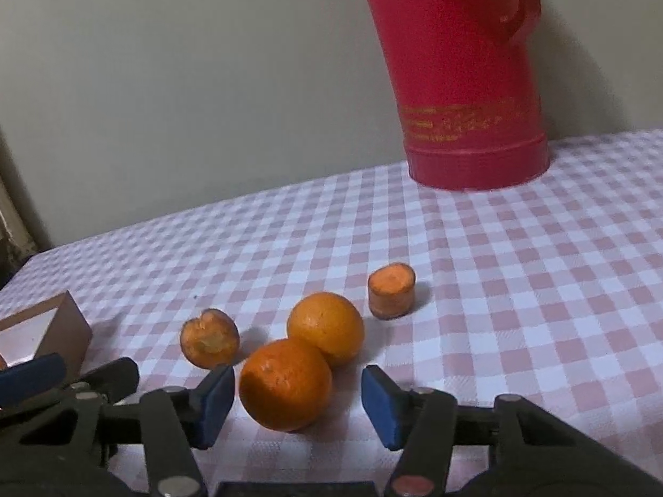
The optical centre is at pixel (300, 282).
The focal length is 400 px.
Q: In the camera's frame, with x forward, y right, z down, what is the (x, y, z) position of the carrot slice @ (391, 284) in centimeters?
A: (21.2, 5.1, 0.3)
